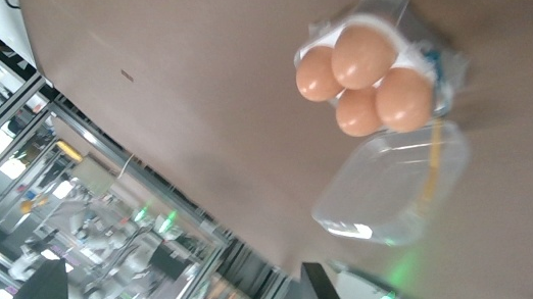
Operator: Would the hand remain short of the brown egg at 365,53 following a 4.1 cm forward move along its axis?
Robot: yes
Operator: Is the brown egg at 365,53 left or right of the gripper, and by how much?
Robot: 11.0 cm right
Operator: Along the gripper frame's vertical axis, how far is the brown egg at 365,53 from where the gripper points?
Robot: 9.6 cm up
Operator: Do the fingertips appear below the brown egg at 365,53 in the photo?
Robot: yes
